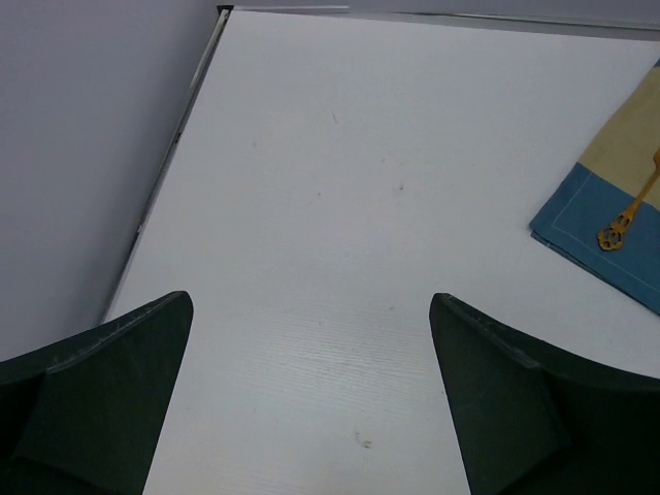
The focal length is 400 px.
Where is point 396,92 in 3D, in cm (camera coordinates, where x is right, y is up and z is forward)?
(9.2, 21.1, 52.4)

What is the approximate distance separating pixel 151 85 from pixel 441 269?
425 mm

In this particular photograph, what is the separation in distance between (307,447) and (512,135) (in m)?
0.417

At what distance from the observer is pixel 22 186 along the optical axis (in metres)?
0.349

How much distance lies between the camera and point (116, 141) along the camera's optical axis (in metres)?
0.460

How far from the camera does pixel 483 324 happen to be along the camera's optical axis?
0.106m

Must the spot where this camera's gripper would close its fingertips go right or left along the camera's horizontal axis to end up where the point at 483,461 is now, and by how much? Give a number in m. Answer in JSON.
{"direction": "right", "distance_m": 0.045}

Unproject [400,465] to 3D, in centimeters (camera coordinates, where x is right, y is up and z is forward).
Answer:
(6.6, -18.7, 35.3)

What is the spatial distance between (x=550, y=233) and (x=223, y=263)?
1.162 ft

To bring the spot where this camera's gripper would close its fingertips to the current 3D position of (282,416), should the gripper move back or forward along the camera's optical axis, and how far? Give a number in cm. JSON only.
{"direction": "forward", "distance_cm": 22.7}

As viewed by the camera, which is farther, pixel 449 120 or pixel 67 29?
pixel 449 120

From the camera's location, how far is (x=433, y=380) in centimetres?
38.0

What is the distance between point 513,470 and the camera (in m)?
0.084

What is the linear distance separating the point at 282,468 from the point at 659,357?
36.5cm

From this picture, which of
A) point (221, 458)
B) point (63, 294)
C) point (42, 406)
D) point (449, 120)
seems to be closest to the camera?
point (42, 406)

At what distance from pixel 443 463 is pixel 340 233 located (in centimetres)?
24.5

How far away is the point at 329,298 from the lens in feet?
1.375

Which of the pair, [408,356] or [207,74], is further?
[207,74]

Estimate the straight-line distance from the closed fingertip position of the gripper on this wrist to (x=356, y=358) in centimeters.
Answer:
26.0

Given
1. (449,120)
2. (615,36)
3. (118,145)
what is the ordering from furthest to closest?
(615,36) > (449,120) > (118,145)

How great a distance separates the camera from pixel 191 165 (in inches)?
19.69

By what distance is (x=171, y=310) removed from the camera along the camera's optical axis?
13.1 cm

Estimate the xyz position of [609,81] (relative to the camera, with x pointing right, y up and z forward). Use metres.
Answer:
(0.361, 0.219, 0.505)

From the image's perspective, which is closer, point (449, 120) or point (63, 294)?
point (63, 294)

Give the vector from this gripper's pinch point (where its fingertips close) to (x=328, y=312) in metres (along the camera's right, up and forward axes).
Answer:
(0.008, -0.043, 0.264)

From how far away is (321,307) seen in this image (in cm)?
41.6

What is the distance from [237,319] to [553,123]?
0.438 meters
